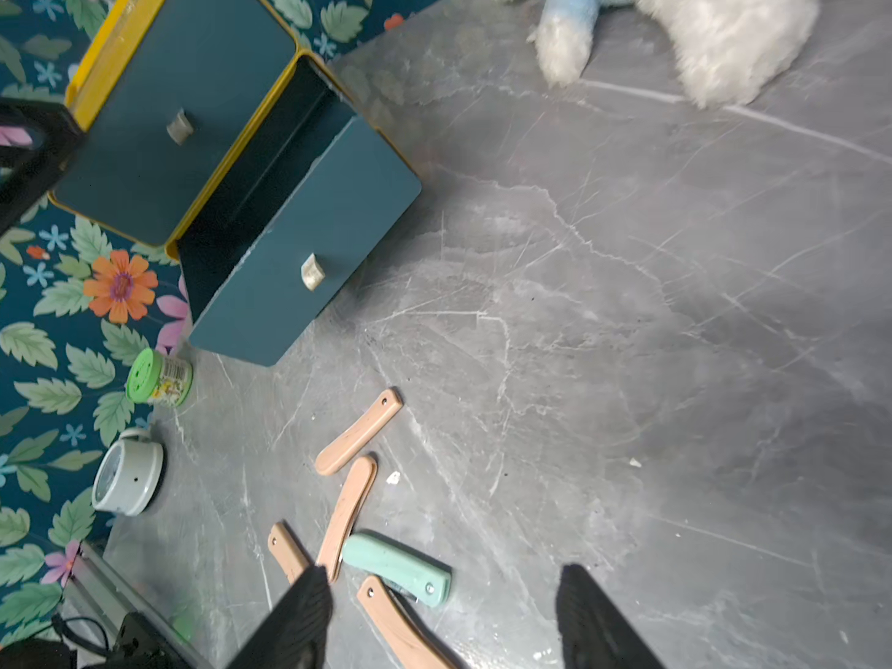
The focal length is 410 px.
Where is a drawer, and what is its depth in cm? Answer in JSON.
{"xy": [320, 186], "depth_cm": 25.9}
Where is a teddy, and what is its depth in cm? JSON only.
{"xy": [737, 35], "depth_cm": 22.8}
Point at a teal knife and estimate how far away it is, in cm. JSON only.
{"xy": [372, 555], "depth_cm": 30.9}
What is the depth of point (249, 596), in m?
0.38
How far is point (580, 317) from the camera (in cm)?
27.9
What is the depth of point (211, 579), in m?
0.42
